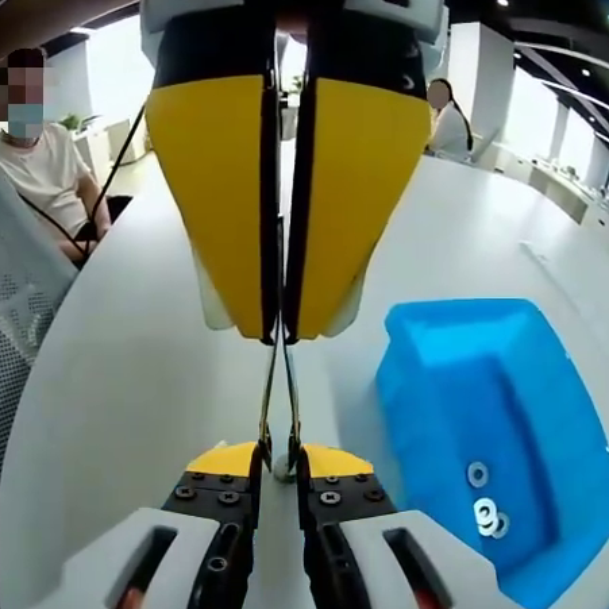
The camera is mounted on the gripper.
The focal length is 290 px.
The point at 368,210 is 12.5 cm above the tabletop.
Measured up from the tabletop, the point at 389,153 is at 13.4 cm.
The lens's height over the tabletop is 14.4 cm.
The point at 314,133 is 13.6 cm above the tabletop.
